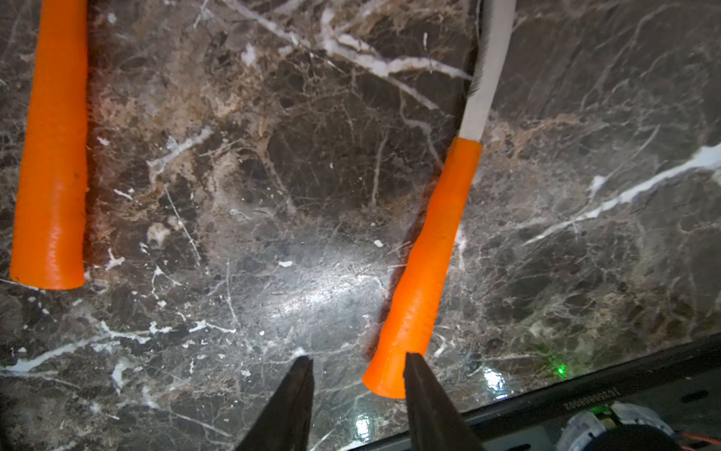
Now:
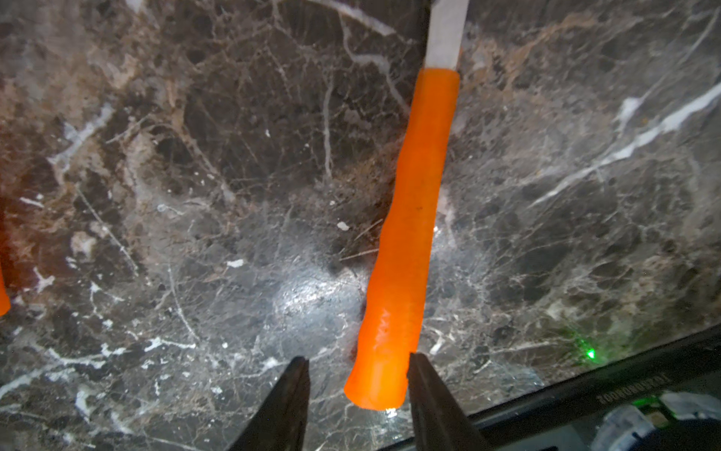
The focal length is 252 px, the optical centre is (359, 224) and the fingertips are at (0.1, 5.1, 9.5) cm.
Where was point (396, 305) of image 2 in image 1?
[416, 311]
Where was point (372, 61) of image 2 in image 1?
[419, 125]
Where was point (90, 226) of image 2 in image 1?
[168, 219]
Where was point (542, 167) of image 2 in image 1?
[534, 217]
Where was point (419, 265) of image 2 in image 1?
[437, 282]
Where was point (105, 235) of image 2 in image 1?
[179, 228]
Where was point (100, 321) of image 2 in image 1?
[155, 301]
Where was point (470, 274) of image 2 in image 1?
[473, 293]
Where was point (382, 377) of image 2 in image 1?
[398, 369]
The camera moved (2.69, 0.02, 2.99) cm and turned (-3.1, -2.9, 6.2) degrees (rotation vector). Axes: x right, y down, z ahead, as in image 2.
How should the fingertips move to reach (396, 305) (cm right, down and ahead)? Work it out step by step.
Same point in image 1: (416, 311)
Lens distortion: small
Corrected for the turn = (416, 311) rotated by (3.1, 2.9, -6.2) degrees = (437, 290)
Parallax in x = 437 - 396 = 41 px
Pixels from centre = 437 - 359 = 78 px
Depth = (focal length * move right - pixels from centre * move ahead) / parallax = (252 * 2.69 - 78 * 2.99) / 41 = (677.88 - 233.22) / 41 = 444.66 / 41 = 10.8 cm
Right of the camera ≈ 1.6 cm
Down from the camera ≈ 3.3 cm
Offset = (right, down, depth) - fingertips = (1.6, 3.3, 10.8) - (0.1, 5.1, 9.5) = (1.5, -1.8, 1.3) cm
Between the fingers? no
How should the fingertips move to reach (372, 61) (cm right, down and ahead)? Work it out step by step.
Same point in image 1: (419, 125)
Lens distortion: small
Corrected for the turn = (419, 125) rotated by (3.1, 2.9, -6.2) degrees = (422, 101)
Parallax in x = 422 - 372 = 50 px
Pixels from centre = 422 - 359 = 63 px
Depth = (focal length * move right - pixels from centre * move ahead) / parallax = (252 * 2.69 - 63 * 2.99) / 50 = (677.88 - 188.37) / 50 = 489.51 / 50 = 9.8 cm
Right of the camera ≈ 0.5 cm
Down from the camera ≈ -5.9 cm
Offset = (right, down, depth) - fingertips = (0.5, -5.9, 9.8) - (0.1, 5.1, 9.5) = (0.4, -11.0, 0.3) cm
Between the fingers? no
